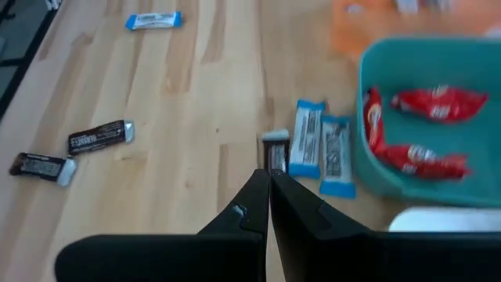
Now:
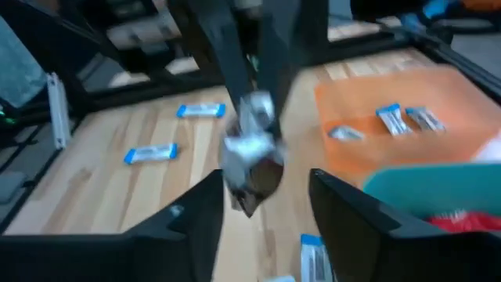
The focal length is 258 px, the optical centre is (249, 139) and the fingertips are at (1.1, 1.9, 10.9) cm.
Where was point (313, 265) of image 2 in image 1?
[306, 122]
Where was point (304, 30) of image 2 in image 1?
out of view
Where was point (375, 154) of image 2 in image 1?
[378, 30]
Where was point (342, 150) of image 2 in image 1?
[347, 22]
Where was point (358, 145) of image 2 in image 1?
[365, 18]
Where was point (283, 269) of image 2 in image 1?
[280, 125]
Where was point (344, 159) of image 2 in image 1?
[348, 34]
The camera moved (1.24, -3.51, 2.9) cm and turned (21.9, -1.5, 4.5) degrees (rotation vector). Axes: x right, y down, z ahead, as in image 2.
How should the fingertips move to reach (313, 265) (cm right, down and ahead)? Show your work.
Match in image 1: (306, 122)
Lens distortion: small
With the camera's turn undone = (306, 122) rotated by (-21.9, 1.5, -4.5) degrees = (318, 218)
Parallax in y = 218 - 265 = -47 px
Pixels from centre = 218 - 139 = 79 px
Depth = (focal length * move down - pixels from centre * move ahead) / parallax = (258 * (-3.51) - 79 * 2.9) / (-47) = (-905.58 - 229.1) / (-47) = -1134.68 / (-47) = 24.1 cm
Right of the camera = (x - centre x) * depth / focal length = (313 - 249) * 24.1 / 258 = 6.0 cm
Down from the camera = (y - centre y) * depth / focal length = (265 - 139) * 24.1 / 258 = 11.8 cm
Offset = (right, down, depth) - fingertips = (6.0, 11.8, 24.1) - (1.1, 1.9, 10.9) = (4.9, 9.9, 13.2) cm
Is that point where the fingertips would close? no
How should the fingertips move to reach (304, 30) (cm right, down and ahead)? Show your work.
Match in image 1: out of view, so can't triangulate
Estimated depth ≈ 12.2 cm
Right of the camera = (x - centre x) * depth / focal length = (304 - 249) * 12.2 / 258 = 2.6 cm
Down from the camera = (y - centre y) * depth / focal length = (30 - 139) * 12.2 / 258 = -5.2 cm
Offset = (right, down, depth) - fingertips = (2.6, -5.2, 12.2) - (1.1, 1.9, 10.9) = (1.5, -7.1, 1.3) cm
Is that point where the fingertips would close? no
